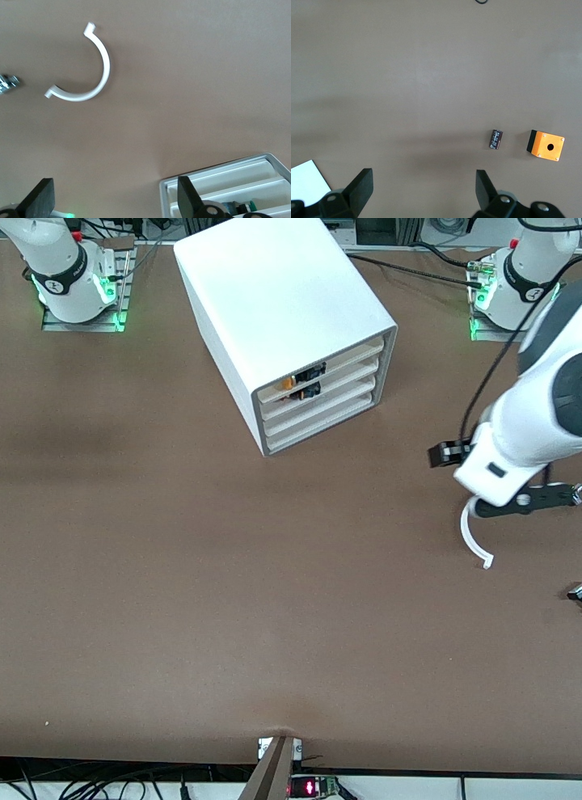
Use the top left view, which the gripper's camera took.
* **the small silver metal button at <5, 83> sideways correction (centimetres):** 28 left
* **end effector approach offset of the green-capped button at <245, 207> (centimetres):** 27
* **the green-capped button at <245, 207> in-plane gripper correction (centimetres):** 26 right, 19 down
